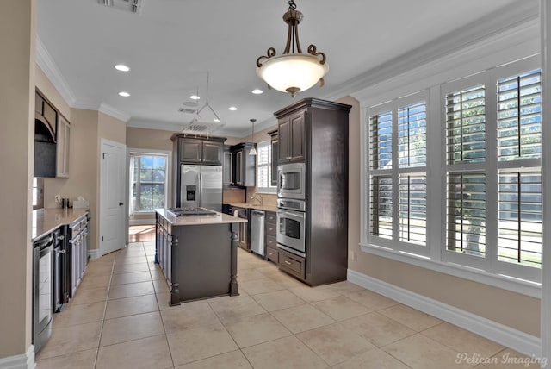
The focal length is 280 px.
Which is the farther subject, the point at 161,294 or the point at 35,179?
the point at 35,179

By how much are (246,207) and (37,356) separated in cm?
382

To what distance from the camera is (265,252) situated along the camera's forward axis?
5094 millimetres

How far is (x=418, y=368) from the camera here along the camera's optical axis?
2078 millimetres

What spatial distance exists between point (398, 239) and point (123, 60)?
3827 mm

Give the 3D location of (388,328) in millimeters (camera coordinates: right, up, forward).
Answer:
(1061, -1351, 2656)

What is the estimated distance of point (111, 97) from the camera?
184 inches

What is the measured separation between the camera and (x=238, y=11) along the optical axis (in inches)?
92.7

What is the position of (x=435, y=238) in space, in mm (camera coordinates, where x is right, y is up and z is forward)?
(1645, -554, 2920)

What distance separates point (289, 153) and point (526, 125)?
261 centimetres

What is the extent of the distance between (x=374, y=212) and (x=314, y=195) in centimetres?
79

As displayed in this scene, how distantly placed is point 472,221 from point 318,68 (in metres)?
2.06

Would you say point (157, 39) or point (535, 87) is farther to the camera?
point (157, 39)

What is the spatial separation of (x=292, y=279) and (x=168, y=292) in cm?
166

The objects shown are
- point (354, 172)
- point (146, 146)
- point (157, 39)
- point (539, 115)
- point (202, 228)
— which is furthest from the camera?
point (146, 146)

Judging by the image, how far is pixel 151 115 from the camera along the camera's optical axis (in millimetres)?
5906

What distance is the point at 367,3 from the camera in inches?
88.2

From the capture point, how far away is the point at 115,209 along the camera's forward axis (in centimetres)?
554

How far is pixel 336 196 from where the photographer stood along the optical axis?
3.96 m

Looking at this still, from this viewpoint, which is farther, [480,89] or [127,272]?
[127,272]

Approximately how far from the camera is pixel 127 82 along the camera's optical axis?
400 centimetres

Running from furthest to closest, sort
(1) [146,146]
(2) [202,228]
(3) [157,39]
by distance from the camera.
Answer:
(1) [146,146], (2) [202,228], (3) [157,39]

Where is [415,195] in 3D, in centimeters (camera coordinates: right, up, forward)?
(154, -12, 313)
